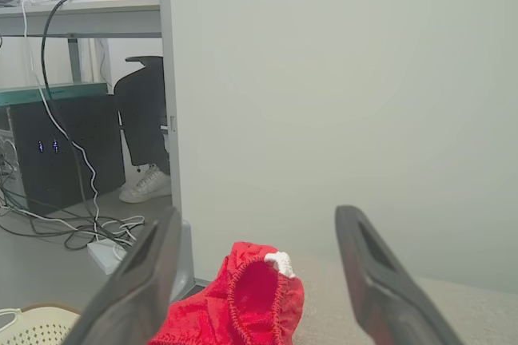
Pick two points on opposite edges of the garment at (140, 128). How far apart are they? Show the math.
True size ≈ 41.2 cm
Opposite edges: (137, 70), (143, 164)
Size in pixels = √((143 − 137)² + (164 − 70)²) = 94 px
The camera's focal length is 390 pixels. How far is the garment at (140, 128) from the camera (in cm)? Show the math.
Distance = focal length × true size ÷ size in pixels = 390 × 41.2 ÷ 94 = 170.9 cm
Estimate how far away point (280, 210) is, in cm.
89.3
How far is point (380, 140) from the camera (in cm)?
76.2
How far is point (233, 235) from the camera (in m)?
0.963
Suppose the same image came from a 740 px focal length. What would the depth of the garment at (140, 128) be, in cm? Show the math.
Distance = focal length × true size ÷ size in pixels = 740 × 41.2 ÷ 94 = 324.3 cm
